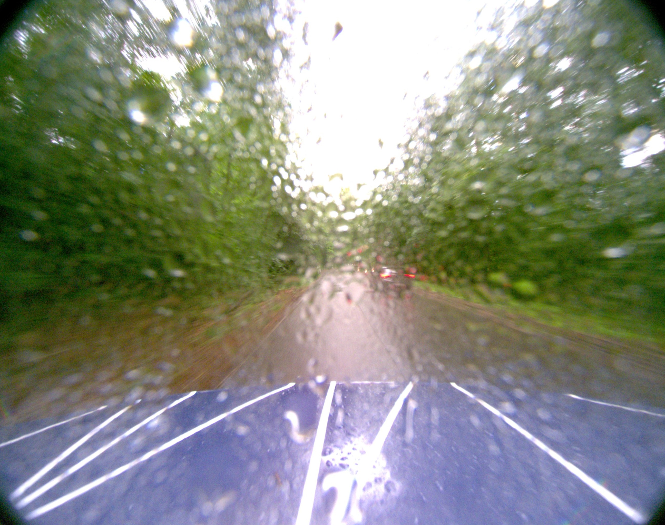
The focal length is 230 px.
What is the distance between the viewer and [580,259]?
7.99m

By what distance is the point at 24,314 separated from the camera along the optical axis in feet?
12.3

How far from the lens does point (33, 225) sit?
17.6 feet

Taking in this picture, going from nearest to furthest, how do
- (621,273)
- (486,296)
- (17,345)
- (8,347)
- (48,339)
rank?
(8,347)
(17,345)
(48,339)
(621,273)
(486,296)

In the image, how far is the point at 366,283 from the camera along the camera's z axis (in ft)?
63.5

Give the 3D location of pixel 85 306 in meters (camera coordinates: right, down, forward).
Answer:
(-4.85, 0.81, 4.57)

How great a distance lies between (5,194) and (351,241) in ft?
130

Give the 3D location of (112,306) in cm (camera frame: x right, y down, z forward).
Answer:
(-478, 89, 503)

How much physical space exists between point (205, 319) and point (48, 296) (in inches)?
135

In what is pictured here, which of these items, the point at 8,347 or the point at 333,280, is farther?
the point at 333,280

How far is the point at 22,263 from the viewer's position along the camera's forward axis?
12.4 feet

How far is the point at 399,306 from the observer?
9183 mm

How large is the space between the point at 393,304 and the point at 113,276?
349 inches

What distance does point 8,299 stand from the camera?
144 inches

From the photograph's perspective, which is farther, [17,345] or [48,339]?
[48,339]

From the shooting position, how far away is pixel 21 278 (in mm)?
4058

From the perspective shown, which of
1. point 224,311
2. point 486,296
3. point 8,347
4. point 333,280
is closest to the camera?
point 8,347

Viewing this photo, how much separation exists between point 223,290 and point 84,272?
555cm

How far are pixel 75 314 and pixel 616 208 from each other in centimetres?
1325

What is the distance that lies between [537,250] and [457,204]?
5.36 m

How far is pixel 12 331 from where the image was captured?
3345mm

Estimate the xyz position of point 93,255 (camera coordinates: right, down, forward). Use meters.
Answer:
(-5.38, -0.22, 5.22)

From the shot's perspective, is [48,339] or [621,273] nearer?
[48,339]
